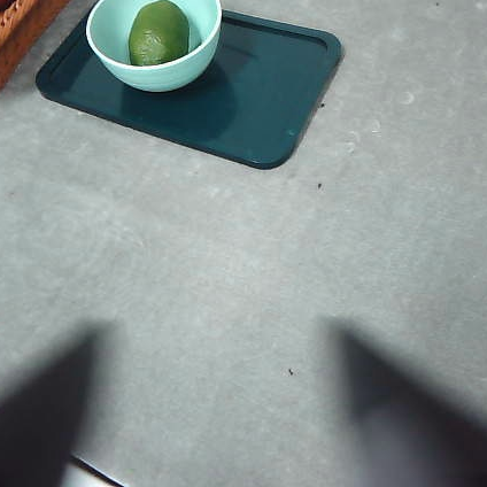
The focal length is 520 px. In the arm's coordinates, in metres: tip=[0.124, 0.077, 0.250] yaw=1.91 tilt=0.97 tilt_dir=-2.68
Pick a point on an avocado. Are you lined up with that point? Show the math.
Avocado: at (160, 32)
Going straight down, the gripper lands at: (284, 470)
Error right in the image ≈ -0.080 m
Error up in the image ≈ 0.336 m
Image right, in the arm's axes = (cos(yaw), sin(yaw)) = (cos(1.91), sin(1.91)) = (-0.333, 0.943)
Image up, in the arm's axes = (-sin(yaw), cos(yaw)) = (-0.943, -0.333)
Move = error right × image right + error up × image up = -0.080 × (-0.333, 0.943) + 0.336 × (-0.943, -0.333) = (-0.290, -0.187) m
Goal = tip + move = (0.124, 0.077) + (-0.290, -0.187) = (-0.166, -0.110) m
Length of the move = √((-0.290)² + (-0.187)²) = 0.345 m
Lined up (within 0.02 m)? 0.345 ≥ 0.02, so no
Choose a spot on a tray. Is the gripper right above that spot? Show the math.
Tray: at (264, 95)
Going straight down, the gripper lands at: (284, 470)
Error right in the image ≈ 0.004 m
Error up in the image ≈ 0.304 m
Image right, in the arm's axes = (cos(yaw), sin(yaw)) = (cos(1.91), sin(1.91)) = (-0.333, 0.943)
Image up, in the arm's axes = (-sin(yaw), cos(yaw)) = (-0.943, -0.333)
Move = error right × image right + error up × image up = 0.004 × (-0.333, 0.943) + 0.304 × (-0.943, -0.333) = (-0.288, -0.097) m
Goal = tip + move = (0.124, 0.077) + (-0.288, -0.097) = (-0.164, -0.020) m
Length of the move = √((-0.288)² + (-0.097)²) = 0.304 m
Lined up (within 0.02 m)? 0.304 ≥ 0.02, so no
